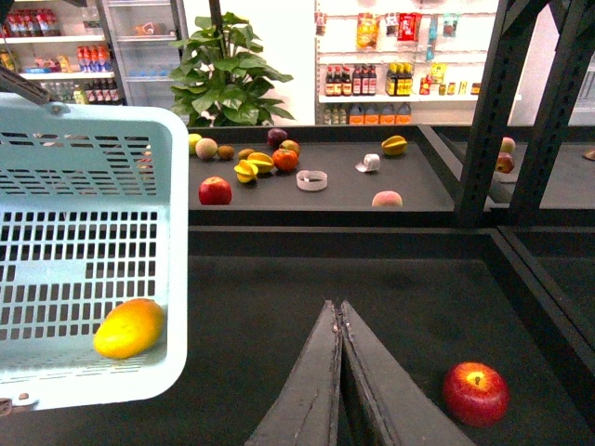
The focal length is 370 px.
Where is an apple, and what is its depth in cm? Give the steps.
Pixel: (474, 393)
Opposite edges: (476, 361), (476, 426)
Span in the image = 426 - 361 = 65 px
Real span ≈ 8.2 cm
Depth = focal length × real span / span in the image = 370 × 8.2 / 65 = 46.7 cm
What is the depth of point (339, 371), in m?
0.09
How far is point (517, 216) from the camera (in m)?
0.84
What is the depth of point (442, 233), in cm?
80.4
